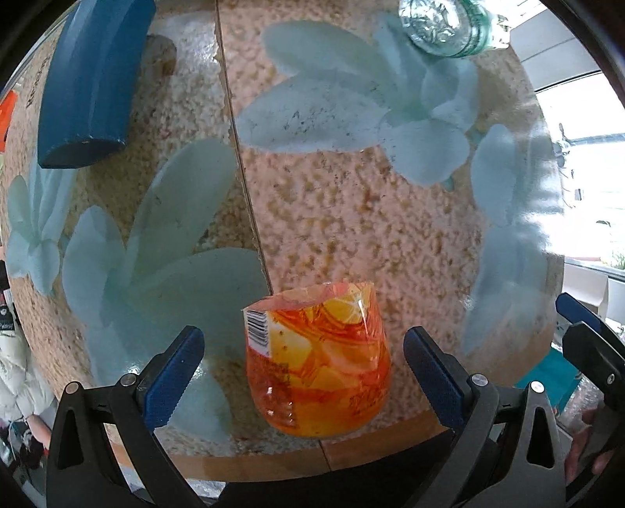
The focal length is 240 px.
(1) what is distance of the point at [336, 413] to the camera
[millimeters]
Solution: about 73 millimetres
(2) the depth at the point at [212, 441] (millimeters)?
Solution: about 146 millimetres
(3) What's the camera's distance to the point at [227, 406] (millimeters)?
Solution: about 140 millimetres
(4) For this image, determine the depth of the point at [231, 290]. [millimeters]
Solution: about 127 millimetres
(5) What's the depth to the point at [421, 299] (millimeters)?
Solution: about 140 millimetres
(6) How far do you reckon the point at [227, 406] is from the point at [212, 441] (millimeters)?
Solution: about 53 millimetres
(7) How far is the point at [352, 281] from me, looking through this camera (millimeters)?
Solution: about 133 millimetres
